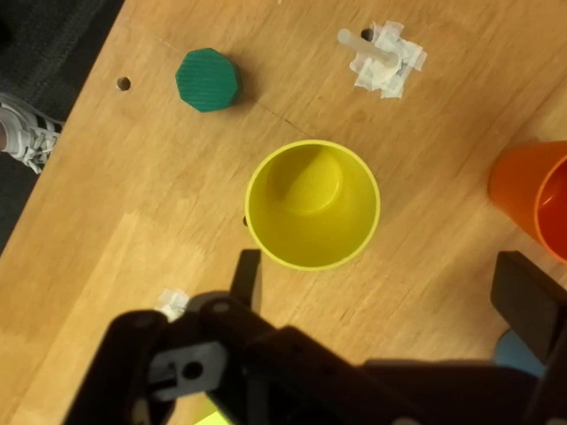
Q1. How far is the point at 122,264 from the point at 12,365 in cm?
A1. 13.9

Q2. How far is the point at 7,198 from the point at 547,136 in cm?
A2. 115.5

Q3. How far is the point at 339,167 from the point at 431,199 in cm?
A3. 7.7

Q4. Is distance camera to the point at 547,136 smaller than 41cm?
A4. Yes

